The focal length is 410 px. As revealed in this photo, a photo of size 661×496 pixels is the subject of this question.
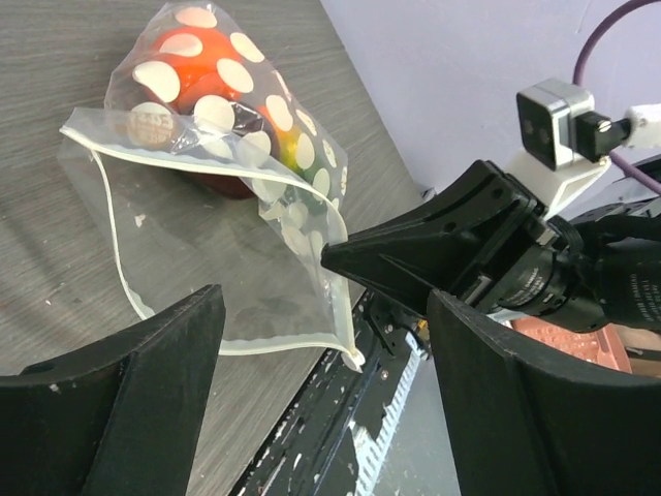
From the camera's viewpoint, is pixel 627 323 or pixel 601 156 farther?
pixel 627 323

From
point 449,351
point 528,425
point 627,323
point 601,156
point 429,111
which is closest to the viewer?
point 528,425

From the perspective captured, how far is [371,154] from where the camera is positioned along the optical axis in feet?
2.06

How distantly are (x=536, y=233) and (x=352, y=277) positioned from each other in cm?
11.0

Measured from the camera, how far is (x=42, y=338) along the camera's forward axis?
222 millimetres

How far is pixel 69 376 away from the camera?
0.218 feet

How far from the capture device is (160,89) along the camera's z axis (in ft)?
0.81

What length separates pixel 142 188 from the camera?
0.982 feet

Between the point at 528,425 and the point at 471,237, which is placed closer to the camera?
the point at 528,425

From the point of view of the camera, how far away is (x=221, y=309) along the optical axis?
0.476ft

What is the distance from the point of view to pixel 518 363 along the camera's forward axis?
0.08 meters

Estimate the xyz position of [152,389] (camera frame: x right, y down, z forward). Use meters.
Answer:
(-0.040, 0.031, 0.089)

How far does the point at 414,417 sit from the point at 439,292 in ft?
1.32

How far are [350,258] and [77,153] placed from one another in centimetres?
19.6

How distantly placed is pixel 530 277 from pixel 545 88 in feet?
0.36

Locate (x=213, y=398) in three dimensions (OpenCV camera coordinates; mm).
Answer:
(-85, 107, 292)

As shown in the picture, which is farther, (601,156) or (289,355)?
(289,355)

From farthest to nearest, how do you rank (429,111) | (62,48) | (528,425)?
(429,111), (62,48), (528,425)

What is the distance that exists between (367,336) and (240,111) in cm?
28.5

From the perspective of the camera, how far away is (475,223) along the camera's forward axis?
0.23 meters

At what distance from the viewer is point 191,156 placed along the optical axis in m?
0.23

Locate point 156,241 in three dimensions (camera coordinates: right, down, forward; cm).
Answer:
(-12.7, -0.6, 29.5)

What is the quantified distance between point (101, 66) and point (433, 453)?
527mm
